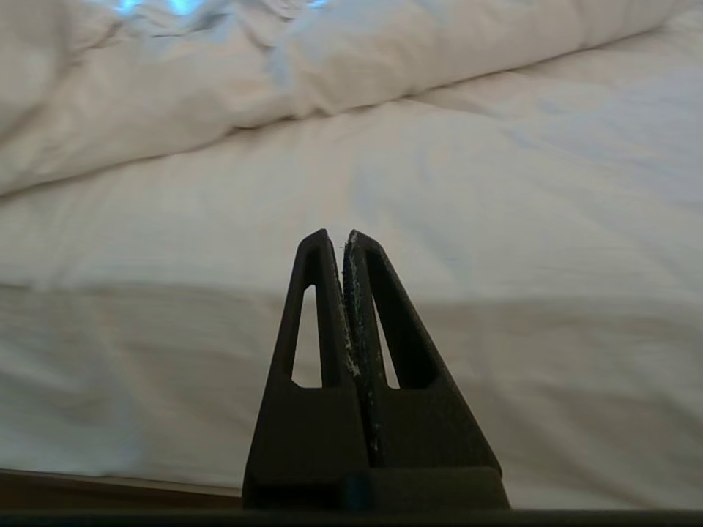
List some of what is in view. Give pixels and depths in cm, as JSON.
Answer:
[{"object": "duvet", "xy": [130, 96], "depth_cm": 38.1}]

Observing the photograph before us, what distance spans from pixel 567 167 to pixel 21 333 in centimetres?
46.6

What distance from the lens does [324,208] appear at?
1.208ft

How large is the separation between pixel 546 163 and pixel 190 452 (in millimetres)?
399

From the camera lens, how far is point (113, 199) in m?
0.360

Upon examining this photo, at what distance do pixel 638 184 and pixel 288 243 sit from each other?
0.281m

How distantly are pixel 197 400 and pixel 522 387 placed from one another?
0.246m

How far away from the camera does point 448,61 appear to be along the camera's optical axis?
0.528m

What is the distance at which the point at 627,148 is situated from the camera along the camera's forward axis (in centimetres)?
45.0

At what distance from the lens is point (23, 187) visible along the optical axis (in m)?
0.355

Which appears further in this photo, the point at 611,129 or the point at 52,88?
the point at 611,129

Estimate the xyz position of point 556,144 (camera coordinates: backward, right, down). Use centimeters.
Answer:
(-45.7, 18.7, -11.0)

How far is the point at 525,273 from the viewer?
1.093ft

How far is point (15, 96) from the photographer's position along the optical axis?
33.4 cm

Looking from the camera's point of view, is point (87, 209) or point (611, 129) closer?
point (87, 209)

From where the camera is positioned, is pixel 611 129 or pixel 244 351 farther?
pixel 611 129

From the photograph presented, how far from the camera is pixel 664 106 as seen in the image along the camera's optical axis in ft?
1.788

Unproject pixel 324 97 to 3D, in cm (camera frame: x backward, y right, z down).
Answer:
(-46.3, -2.7, -16.1)
